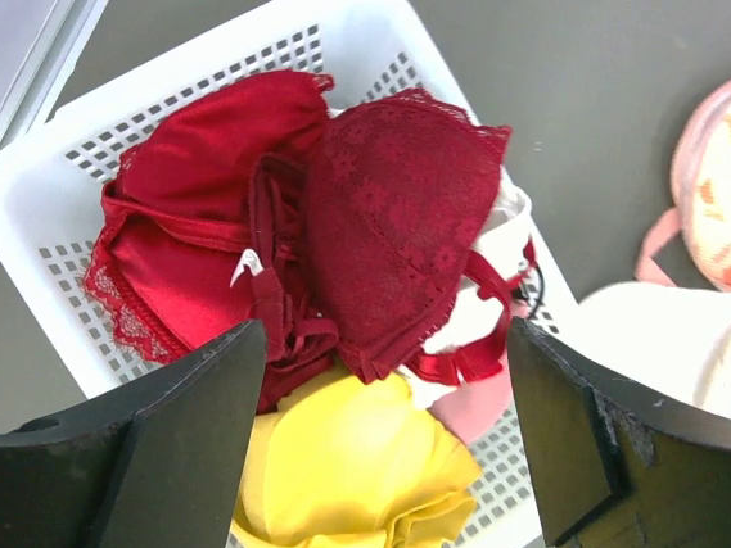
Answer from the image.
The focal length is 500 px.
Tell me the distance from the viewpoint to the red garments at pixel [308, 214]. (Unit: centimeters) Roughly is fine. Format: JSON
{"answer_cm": 27}
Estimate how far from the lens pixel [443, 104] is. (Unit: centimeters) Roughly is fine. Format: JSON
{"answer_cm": 25}
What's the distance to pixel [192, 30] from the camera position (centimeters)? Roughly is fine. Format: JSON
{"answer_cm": 38}
